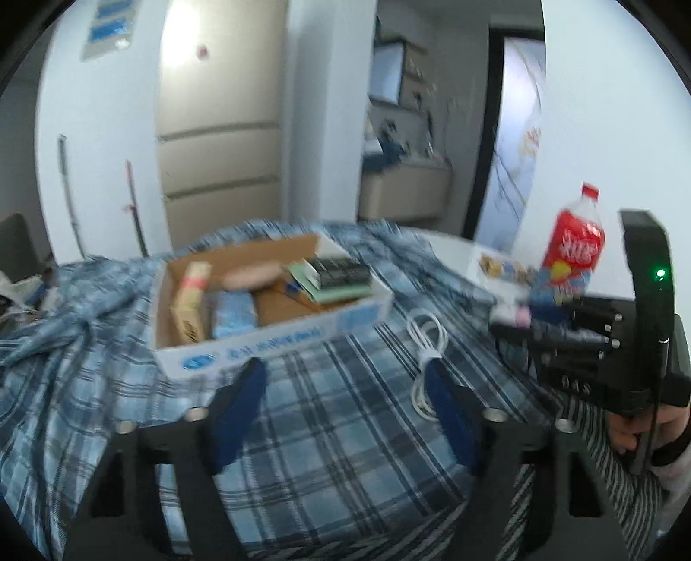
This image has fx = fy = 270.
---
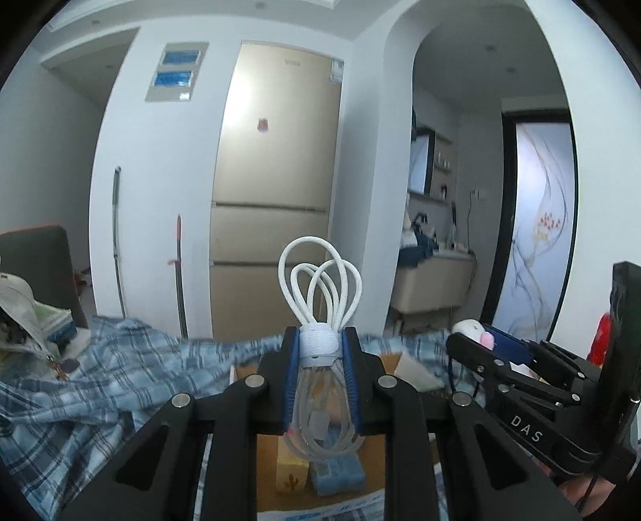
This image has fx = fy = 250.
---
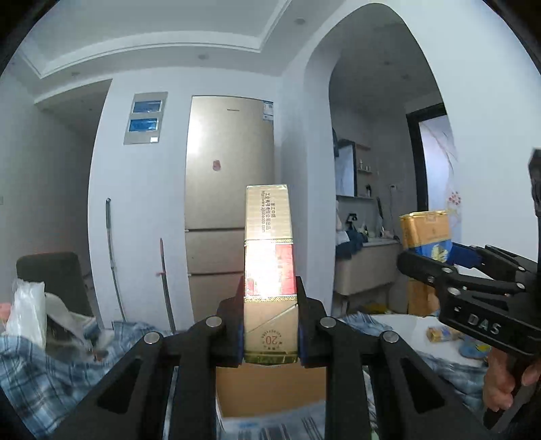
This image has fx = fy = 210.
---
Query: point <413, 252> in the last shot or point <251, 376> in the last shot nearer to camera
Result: point <413, 252> in the last shot
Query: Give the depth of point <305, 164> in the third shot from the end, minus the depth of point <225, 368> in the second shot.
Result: 108.4 centimeters
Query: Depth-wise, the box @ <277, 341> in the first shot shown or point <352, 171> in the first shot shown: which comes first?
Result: the box @ <277, 341> in the first shot shown
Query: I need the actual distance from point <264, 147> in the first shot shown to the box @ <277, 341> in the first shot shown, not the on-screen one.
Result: 102.2 centimeters
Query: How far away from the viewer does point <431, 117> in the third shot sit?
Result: 136.2 centimeters
